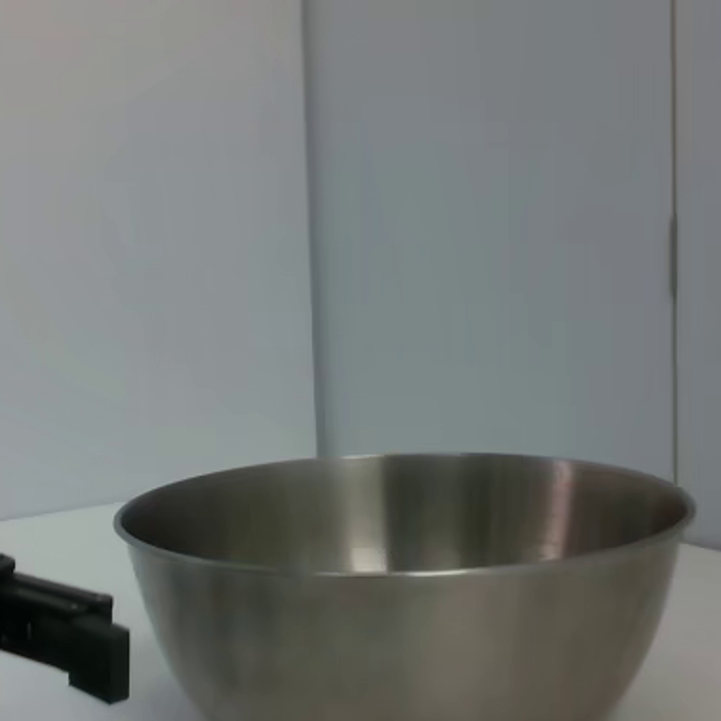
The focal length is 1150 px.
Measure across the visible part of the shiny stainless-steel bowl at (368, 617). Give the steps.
True span ≈ 17.6 cm
Edges: (151, 617), (659, 617)
Span in pixels = 659 − 151 = 508 px
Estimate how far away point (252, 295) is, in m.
0.962
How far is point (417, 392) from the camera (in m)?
0.900
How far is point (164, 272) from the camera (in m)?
0.917
